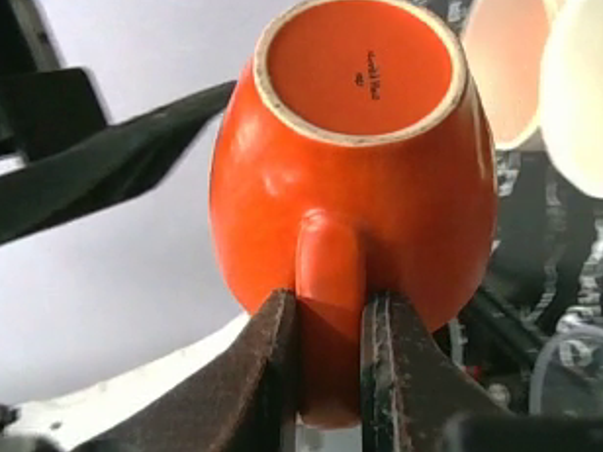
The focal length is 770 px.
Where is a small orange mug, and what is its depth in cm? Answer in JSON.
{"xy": [351, 171], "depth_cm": 12.9}
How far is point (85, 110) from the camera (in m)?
0.318
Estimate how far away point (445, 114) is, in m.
0.131
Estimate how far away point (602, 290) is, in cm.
44.5
